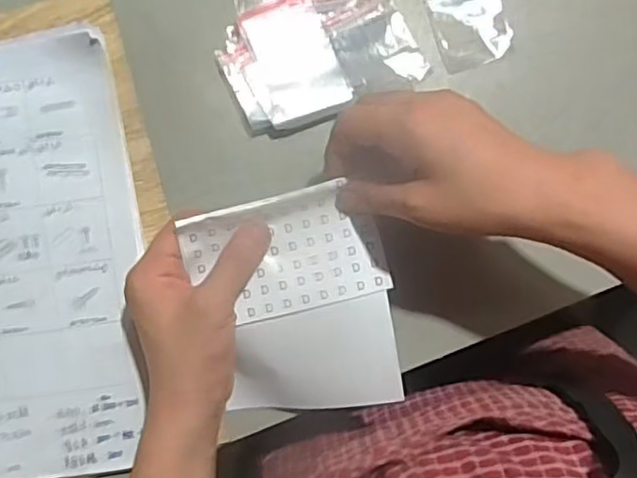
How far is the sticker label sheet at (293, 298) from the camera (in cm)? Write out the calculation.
Endpoints: (270, 197), (325, 410)
Actual size ≈ 14.0 cm
Apparent size = √((325 − 270)² + (410 − 197)²) = 220 px
Focal length ≈ 650 px
Depth = focal length × actual size / apparent size = 650 × 14.0 / 220 = 41.4 cm
